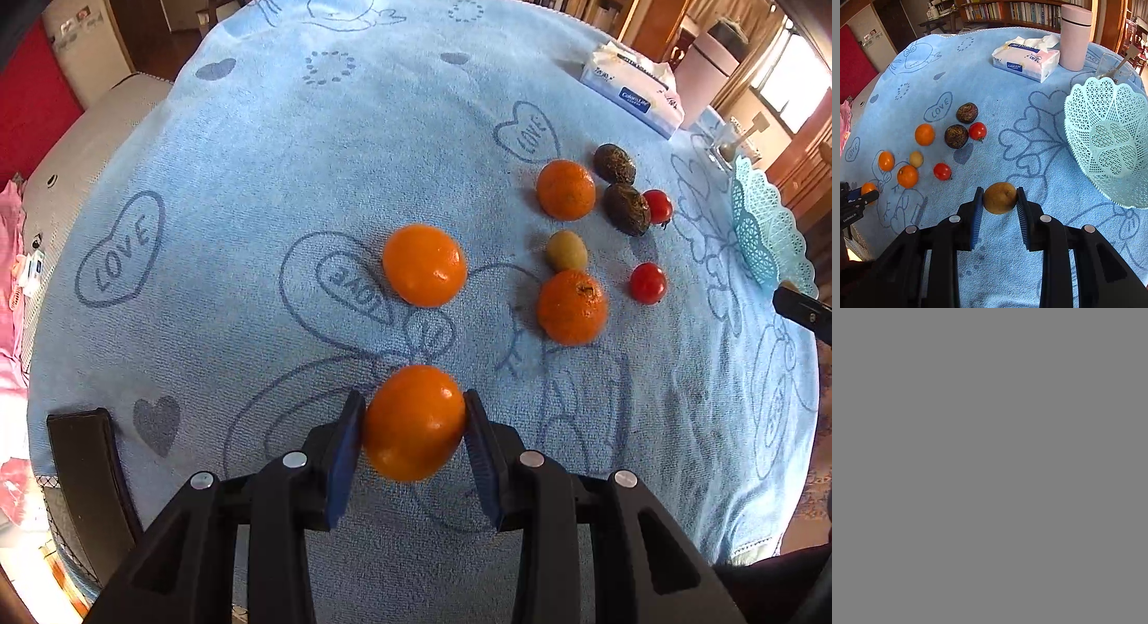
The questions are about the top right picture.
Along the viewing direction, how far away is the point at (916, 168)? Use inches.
9.2 inches
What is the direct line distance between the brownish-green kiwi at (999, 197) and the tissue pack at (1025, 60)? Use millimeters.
252 millimeters
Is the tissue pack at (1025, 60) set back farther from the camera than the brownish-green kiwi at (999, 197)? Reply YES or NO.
YES
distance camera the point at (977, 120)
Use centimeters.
24.9 centimeters
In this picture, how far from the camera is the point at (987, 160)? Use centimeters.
21.7 centimeters
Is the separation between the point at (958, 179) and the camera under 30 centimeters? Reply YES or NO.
YES
